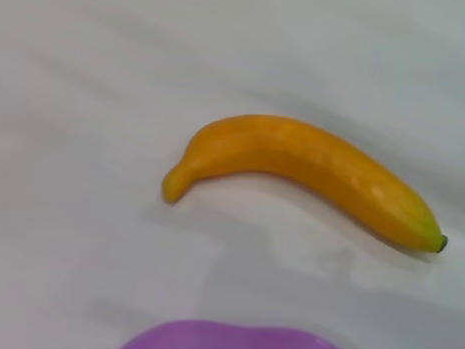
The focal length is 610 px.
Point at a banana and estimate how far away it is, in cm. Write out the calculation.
Location: (288, 148)
Opposite edges: (185, 151), (421, 197)
Apparent size = sqrt((421 - 185)^2 + (197 - 151)^2) = 240 px
Physical size ≈ 14.2 cm
Depth = focal length * physical size / apparent size = 610 * 14.2 / 240 = 36.1 cm
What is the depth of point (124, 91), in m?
0.408
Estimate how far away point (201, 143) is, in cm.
36.5
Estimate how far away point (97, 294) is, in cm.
32.2
